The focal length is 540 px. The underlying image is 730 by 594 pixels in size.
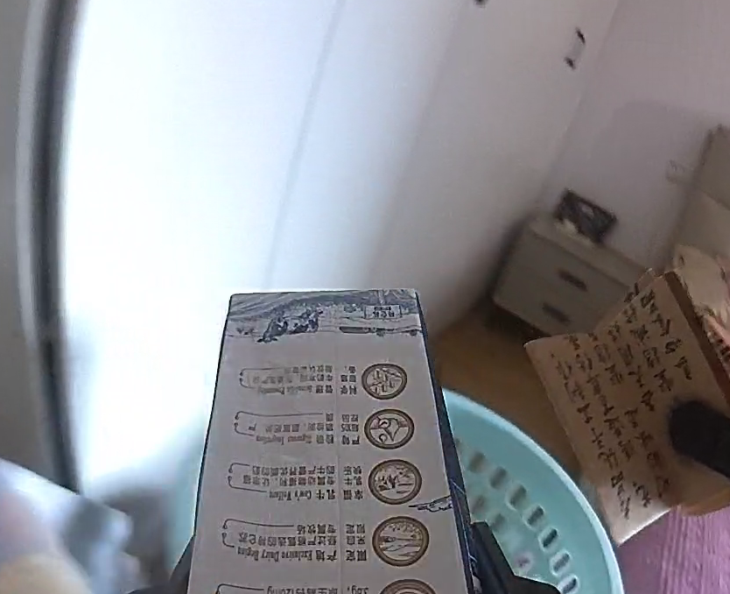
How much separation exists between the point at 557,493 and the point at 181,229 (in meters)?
0.439

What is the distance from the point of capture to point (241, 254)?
676 mm

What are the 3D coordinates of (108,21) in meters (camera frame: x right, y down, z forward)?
(-0.187, -0.220, 0.339)

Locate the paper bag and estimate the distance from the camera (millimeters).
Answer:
[634,396], 179 millimeters

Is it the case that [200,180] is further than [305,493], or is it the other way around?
[200,180]

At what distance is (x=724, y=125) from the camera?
1639mm

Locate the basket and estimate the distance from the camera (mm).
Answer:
[529,501], 349 mm

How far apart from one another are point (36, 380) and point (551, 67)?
4.872ft

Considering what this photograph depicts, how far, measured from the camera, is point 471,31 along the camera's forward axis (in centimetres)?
90.6

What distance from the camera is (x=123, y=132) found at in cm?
41.3

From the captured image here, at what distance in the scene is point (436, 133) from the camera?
1.014 m

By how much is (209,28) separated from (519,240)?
1.636 metres

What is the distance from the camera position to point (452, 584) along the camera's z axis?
0.088 m

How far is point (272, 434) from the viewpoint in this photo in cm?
11.5

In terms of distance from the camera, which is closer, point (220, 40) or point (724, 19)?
point (220, 40)

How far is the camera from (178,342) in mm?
635

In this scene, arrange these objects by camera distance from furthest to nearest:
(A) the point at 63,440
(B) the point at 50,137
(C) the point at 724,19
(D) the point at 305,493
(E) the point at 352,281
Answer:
(C) the point at 724,19 > (E) the point at 352,281 > (A) the point at 63,440 > (B) the point at 50,137 > (D) the point at 305,493

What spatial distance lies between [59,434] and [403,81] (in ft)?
2.282

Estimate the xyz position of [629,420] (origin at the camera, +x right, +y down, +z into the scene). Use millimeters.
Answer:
(98, 42, 178)
